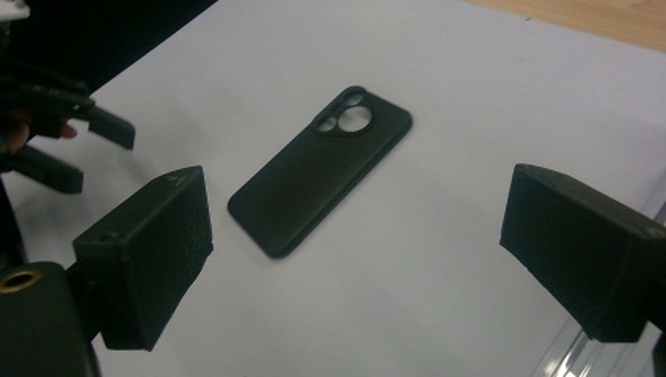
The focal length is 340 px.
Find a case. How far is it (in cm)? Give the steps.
Location: (322, 179)
Opposite edges: (250, 235), (384, 101)
Apparent size = √((384 - 250)² + (235 - 101)²) = 190 px
True size ≈ 16.1 cm
Distance from the camera = focal length × true size / apparent size = 340 × 16.1 / 190 = 28.8 cm
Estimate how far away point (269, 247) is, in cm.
25.5
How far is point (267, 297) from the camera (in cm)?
24.5
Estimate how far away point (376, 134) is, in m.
0.284
